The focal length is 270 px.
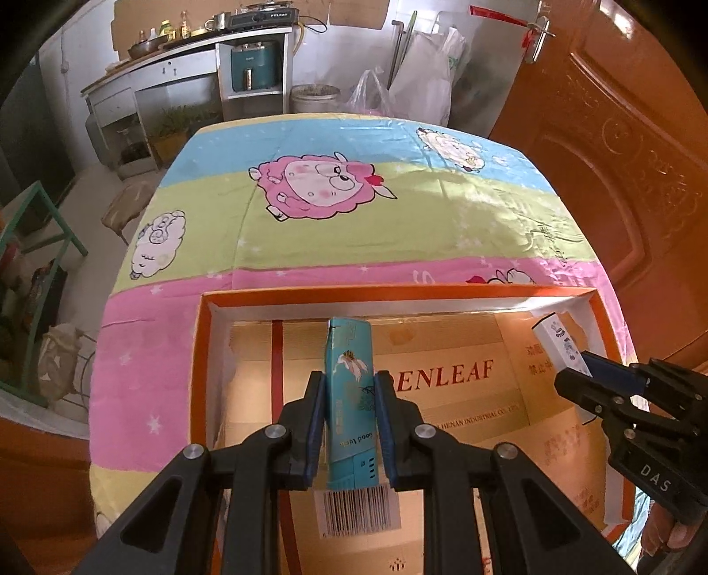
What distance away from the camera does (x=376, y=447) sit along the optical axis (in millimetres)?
104

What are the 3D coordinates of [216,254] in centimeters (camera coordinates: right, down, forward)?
(-9.9, -4.0, 17.8)

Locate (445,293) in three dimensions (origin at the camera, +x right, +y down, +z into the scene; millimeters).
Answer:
(55, -9, 151)

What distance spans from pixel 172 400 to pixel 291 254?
12.6 cm

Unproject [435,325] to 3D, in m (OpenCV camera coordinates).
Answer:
(0.053, 0.010, 0.167)

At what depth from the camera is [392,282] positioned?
0.598 ft

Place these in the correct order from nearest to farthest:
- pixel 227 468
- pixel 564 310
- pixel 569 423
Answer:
1. pixel 227 468
2. pixel 569 423
3. pixel 564 310

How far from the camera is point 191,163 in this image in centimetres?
23.4

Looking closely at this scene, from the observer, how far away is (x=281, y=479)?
6.7 centimetres

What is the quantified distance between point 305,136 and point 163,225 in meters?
0.188

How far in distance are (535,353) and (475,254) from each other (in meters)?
0.094

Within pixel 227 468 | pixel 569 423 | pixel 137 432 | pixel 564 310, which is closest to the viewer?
pixel 227 468

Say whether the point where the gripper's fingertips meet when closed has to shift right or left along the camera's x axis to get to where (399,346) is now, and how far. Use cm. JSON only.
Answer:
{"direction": "right", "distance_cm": 2.8}

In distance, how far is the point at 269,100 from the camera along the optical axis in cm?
106.6

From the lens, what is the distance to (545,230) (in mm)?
248

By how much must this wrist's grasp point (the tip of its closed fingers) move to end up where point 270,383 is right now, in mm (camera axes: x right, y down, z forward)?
(-44, 5, 8)

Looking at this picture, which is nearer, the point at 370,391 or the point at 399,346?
the point at 370,391

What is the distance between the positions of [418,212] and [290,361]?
16.3 centimetres

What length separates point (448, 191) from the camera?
242mm

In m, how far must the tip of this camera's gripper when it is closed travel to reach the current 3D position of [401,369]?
0.035

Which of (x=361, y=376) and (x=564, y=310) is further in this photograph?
(x=564, y=310)

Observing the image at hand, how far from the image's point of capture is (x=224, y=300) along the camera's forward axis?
13.2 cm

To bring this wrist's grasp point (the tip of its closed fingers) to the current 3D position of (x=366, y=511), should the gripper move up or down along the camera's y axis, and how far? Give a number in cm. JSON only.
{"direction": "down", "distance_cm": 6.6}

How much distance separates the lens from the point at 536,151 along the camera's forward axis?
1.738ft

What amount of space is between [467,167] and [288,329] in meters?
0.286

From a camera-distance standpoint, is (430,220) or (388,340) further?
(430,220)
